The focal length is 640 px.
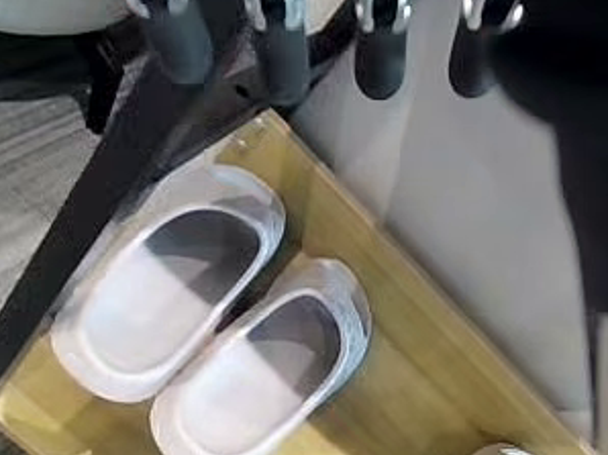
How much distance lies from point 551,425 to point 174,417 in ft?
1.29

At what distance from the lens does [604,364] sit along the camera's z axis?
0.08m

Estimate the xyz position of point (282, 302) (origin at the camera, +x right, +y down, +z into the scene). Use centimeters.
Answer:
(-1.6, 5.9, 49.1)

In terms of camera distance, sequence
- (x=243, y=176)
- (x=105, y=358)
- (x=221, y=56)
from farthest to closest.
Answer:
(x=243, y=176)
(x=105, y=358)
(x=221, y=56)

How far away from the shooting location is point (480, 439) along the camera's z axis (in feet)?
2.04

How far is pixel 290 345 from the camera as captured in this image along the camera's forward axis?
0.50 metres

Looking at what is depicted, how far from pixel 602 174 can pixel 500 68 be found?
1.7cm

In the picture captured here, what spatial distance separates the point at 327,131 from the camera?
0.60 m

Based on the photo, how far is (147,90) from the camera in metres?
0.30

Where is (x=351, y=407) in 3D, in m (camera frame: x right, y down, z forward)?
(0.043, 0.161, 0.553)

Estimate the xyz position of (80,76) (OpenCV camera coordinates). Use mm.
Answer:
(-332, -220, 1026)

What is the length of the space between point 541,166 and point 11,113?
0.69 meters

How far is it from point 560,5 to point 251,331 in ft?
1.43

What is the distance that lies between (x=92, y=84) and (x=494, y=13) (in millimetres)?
920

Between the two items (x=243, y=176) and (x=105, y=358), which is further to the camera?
(x=243, y=176)

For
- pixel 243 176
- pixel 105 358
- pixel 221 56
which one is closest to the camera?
pixel 221 56

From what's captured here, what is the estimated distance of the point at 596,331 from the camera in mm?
80

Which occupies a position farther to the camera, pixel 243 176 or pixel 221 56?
pixel 243 176

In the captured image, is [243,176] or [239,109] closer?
[239,109]

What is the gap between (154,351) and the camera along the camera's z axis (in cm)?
42.5

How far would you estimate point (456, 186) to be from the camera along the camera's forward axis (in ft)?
1.92

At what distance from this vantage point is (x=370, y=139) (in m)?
0.59

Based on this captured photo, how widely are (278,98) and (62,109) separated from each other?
34.26 inches
